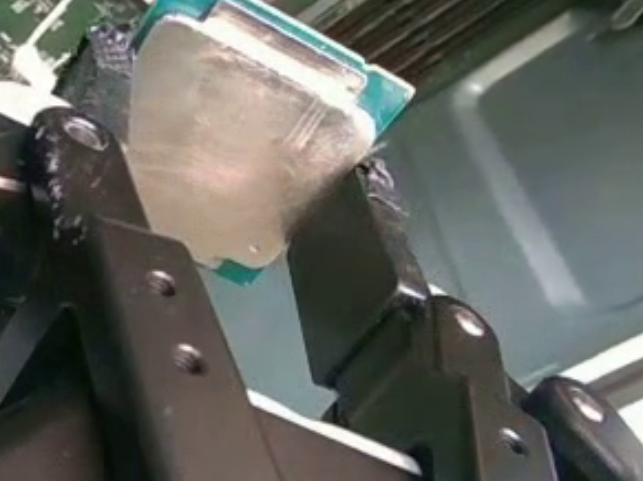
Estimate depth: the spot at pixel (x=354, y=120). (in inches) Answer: 5.8in, roughly.
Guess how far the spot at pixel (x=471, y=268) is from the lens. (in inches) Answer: 10.6in, roughly.
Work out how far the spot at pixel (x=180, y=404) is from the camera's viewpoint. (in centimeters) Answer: Approximately 7.2cm.
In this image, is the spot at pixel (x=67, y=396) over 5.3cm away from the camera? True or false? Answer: true
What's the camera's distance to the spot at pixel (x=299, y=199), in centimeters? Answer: The spot at pixel (x=299, y=199) sits about 15.5cm away.
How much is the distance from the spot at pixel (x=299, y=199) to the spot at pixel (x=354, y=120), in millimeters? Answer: It's about 18mm.
